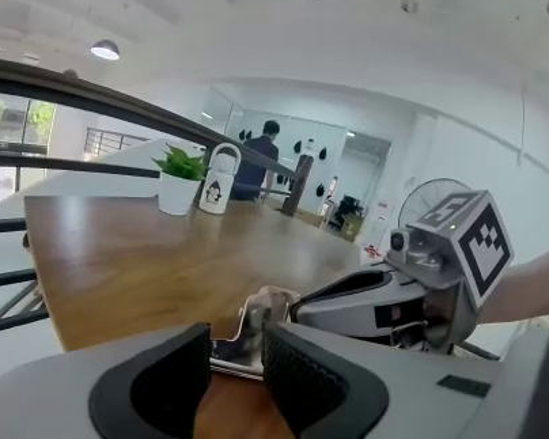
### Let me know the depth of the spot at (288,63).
2.302 m

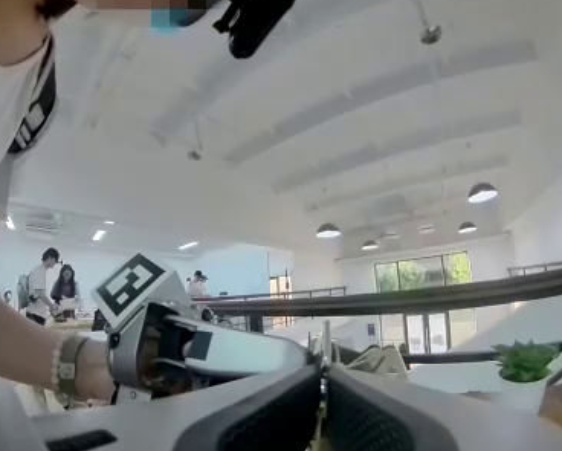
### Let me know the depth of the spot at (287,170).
4.993 m

